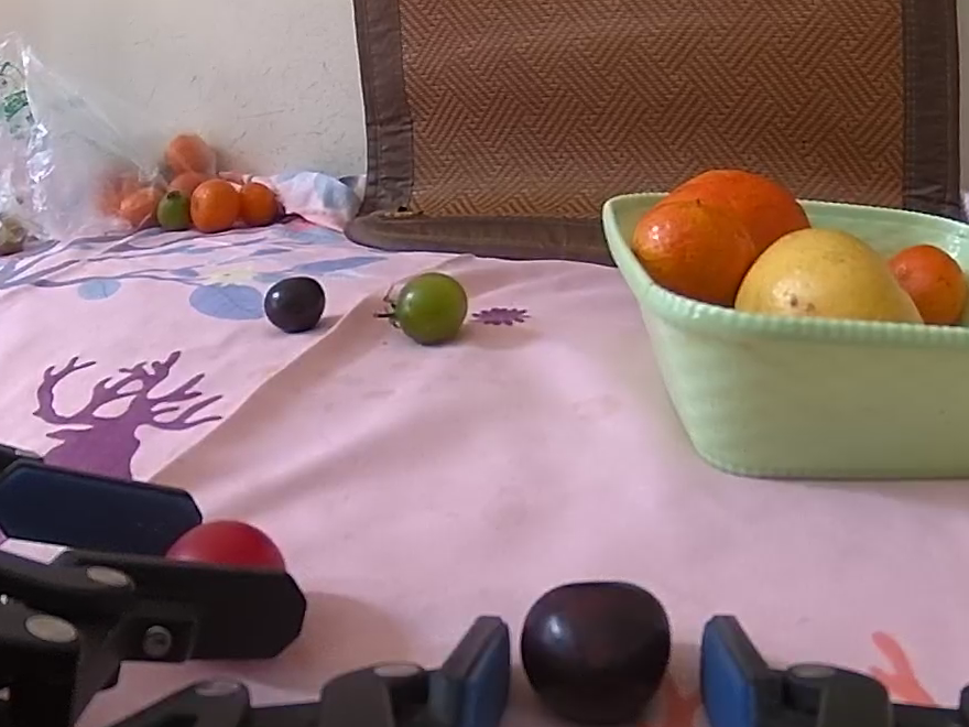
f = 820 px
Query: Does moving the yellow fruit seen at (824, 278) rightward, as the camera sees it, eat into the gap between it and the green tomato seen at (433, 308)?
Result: no
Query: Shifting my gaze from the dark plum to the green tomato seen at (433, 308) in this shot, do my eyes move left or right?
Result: left
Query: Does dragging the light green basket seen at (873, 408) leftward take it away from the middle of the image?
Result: no
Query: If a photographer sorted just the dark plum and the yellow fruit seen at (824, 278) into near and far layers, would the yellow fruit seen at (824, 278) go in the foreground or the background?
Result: the background
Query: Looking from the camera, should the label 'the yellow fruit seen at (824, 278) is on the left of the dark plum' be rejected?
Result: yes
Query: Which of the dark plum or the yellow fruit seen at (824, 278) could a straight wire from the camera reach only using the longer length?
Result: the yellow fruit
